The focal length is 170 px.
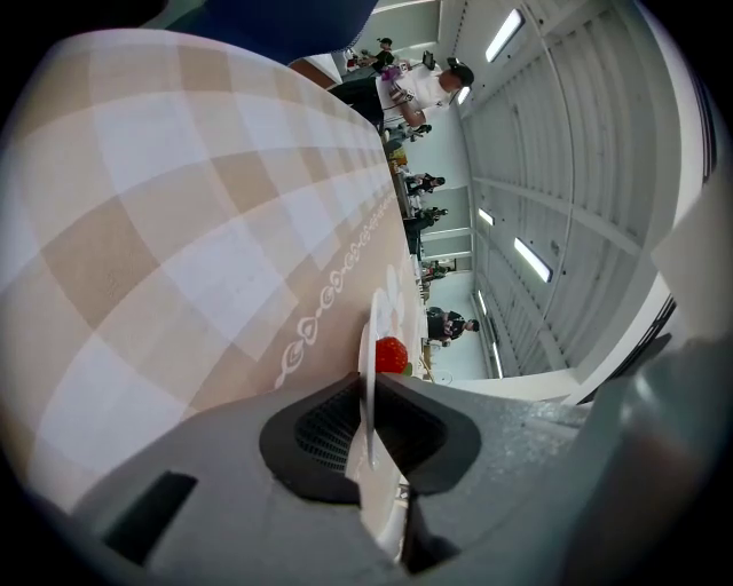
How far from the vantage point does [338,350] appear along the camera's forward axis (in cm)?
13.5

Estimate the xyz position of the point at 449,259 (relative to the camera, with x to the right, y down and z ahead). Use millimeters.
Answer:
(2389, -881, 4698)

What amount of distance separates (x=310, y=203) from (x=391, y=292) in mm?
204

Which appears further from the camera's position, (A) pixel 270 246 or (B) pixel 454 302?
(B) pixel 454 302

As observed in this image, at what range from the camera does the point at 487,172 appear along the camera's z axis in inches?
126.27

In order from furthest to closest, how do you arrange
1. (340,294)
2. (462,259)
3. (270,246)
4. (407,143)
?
(462,259)
(407,143)
(340,294)
(270,246)

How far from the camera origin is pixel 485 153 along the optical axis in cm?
297.7

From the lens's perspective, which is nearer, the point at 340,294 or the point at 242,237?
the point at 242,237

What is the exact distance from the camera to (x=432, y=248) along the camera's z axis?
4826 mm

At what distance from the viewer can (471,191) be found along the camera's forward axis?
162.37 inches

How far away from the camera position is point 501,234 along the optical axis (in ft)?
11.265

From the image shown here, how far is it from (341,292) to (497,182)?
4532 mm

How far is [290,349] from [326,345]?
35 millimetres

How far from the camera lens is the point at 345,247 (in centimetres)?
16.1

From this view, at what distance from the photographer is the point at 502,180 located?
273.5cm

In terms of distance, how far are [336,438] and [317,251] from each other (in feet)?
0.391

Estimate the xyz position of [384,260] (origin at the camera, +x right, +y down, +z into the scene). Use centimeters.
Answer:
(2.7, -4.6, 26.9)
